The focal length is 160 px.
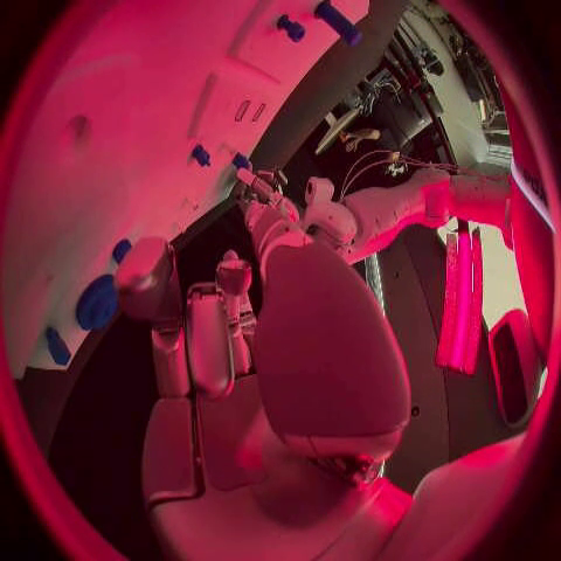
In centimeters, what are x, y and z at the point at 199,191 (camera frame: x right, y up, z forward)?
(-11.6, 10.8, 20.8)

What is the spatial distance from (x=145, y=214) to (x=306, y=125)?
0.501 meters

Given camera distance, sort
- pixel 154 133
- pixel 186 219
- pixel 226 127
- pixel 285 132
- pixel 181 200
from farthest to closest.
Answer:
1. pixel 285 132
2. pixel 186 219
3. pixel 181 200
4. pixel 226 127
5. pixel 154 133

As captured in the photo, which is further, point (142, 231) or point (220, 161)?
point (220, 161)

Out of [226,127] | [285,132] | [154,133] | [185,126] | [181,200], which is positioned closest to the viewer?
[154,133]

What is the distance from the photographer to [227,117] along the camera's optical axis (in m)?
0.124

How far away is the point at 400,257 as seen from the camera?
1.827m

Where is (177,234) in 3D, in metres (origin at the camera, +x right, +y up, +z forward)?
(-0.172, 0.063, 0.237)

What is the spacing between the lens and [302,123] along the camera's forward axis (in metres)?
0.354

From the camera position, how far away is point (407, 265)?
1675mm

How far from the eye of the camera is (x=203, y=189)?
218mm

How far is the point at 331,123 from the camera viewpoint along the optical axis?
1.169 meters

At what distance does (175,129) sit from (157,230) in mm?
121

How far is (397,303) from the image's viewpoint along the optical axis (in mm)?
1595

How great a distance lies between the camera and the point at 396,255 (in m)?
1.896

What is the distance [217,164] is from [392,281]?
2.321 m

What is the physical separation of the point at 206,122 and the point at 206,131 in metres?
0.011

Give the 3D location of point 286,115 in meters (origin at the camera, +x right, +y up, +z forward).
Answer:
(0.022, 0.257, 0.242)

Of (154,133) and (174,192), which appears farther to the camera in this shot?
(174,192)

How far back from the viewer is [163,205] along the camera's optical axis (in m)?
0.149

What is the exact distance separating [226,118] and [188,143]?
43mm

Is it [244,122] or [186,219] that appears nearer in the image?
[244,122]

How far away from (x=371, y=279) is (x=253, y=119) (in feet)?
7.726
